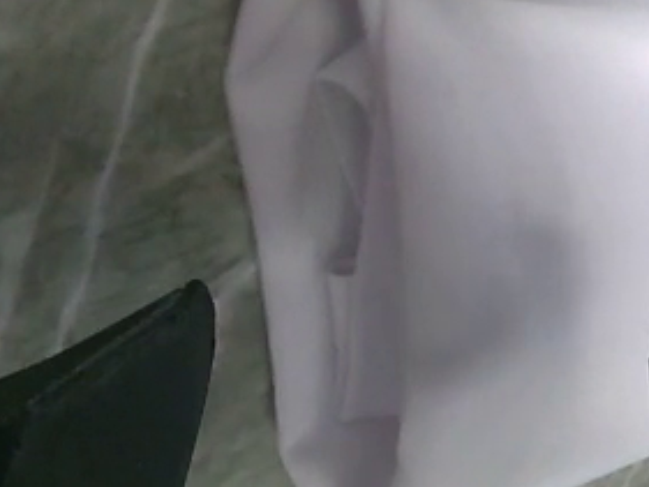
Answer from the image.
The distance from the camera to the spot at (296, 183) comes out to 19cm.
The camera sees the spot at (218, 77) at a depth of 18cm.
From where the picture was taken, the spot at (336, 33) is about 17cm away.
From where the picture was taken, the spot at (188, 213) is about 19cm away.
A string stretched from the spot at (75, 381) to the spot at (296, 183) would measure 9cm.
